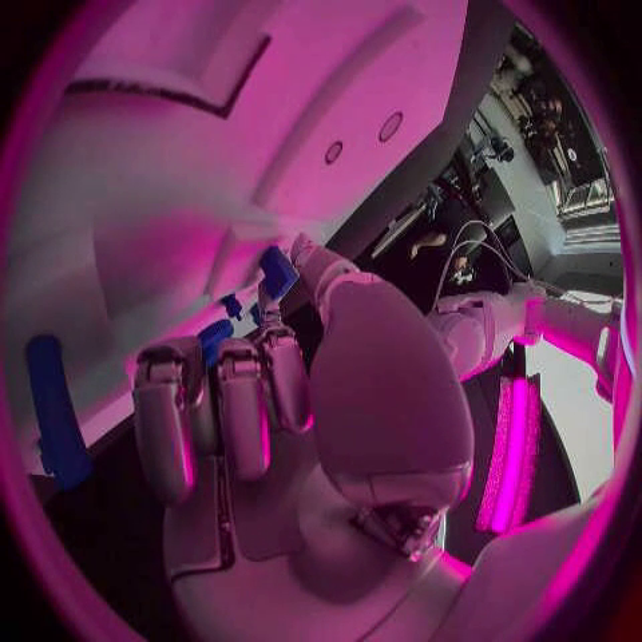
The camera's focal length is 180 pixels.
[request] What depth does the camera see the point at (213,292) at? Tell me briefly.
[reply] Roughly 11.1 cm.
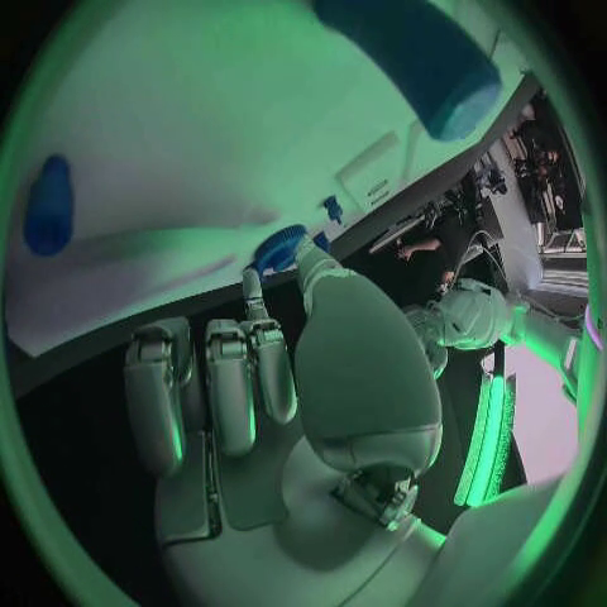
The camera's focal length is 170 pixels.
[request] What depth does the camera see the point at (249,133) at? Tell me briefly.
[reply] Roughly 5.1 cm.
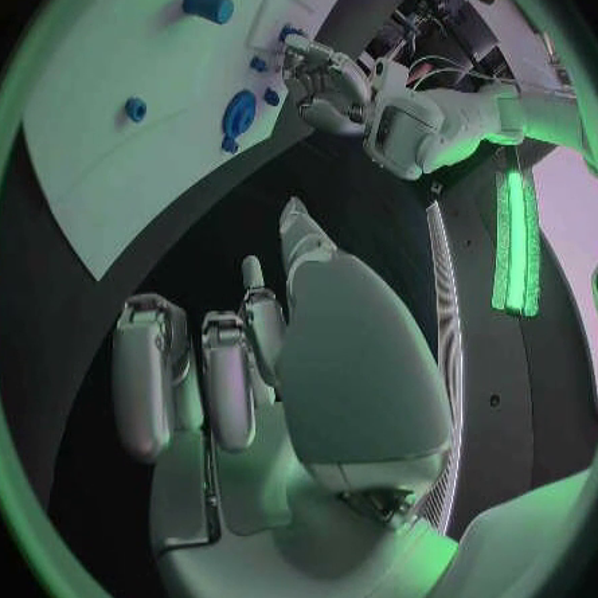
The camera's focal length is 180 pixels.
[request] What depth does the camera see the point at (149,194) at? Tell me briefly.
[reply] Roughly 15.7 cm.
